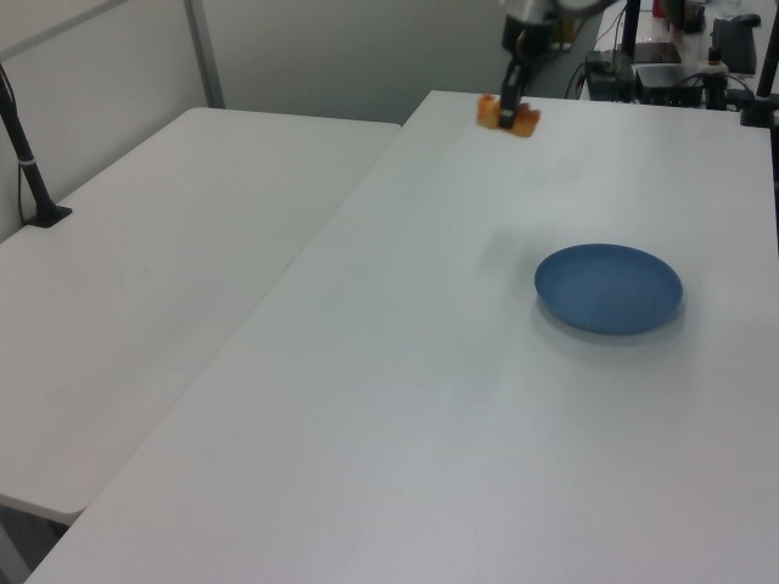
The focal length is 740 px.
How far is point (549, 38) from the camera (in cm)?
112.0
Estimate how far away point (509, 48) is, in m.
1.128
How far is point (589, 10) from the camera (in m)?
0.951
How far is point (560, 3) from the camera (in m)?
0.957
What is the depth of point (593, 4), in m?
0.942
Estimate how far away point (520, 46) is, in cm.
111.6
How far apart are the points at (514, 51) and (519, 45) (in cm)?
1.2
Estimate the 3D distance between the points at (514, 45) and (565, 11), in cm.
15.7
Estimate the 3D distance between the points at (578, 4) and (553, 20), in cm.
14.5
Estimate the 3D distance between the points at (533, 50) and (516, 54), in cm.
2.6
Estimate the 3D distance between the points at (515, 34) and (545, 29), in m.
0.045
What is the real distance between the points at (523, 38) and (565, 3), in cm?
15.6
